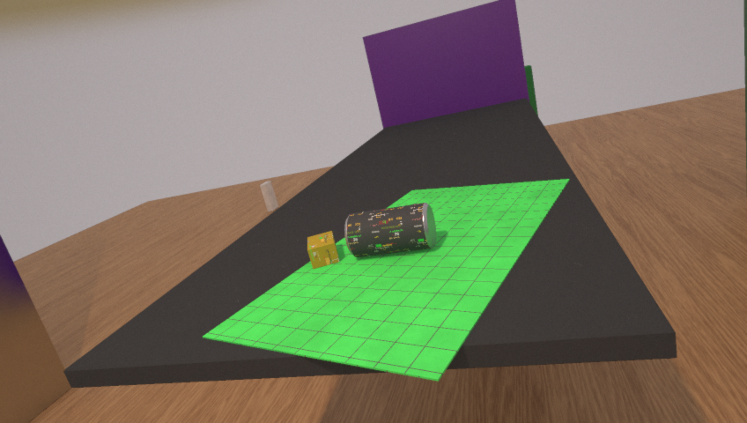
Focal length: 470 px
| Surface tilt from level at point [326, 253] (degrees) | 90 |
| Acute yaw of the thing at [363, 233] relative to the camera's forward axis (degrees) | 72 |
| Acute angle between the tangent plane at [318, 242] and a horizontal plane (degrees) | 2 |
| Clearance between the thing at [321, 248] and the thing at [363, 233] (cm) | 2.4 |
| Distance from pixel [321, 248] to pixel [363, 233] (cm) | 7.4 |
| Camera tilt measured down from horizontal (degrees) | 16 |
